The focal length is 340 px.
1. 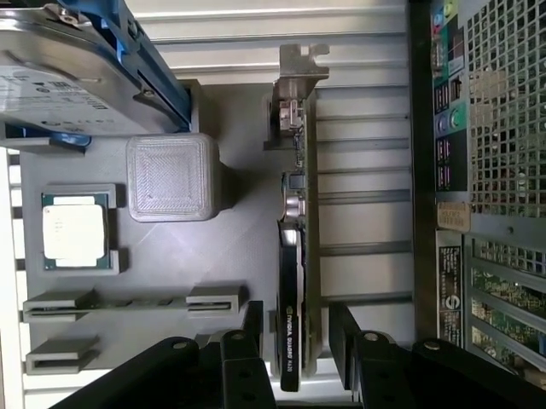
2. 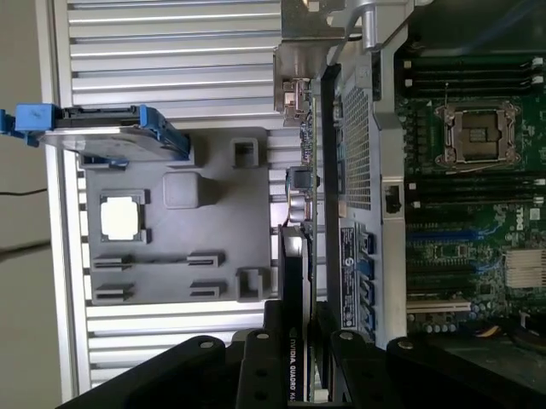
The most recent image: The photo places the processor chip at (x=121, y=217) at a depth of 0.385 metres.
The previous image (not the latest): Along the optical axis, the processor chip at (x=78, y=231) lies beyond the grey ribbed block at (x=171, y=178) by 0.123 metres.
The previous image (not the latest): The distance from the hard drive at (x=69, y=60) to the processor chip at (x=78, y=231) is 0.146 metres.
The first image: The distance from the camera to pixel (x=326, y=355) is 0.258 metres.
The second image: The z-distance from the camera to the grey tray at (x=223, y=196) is 0.401 metres.
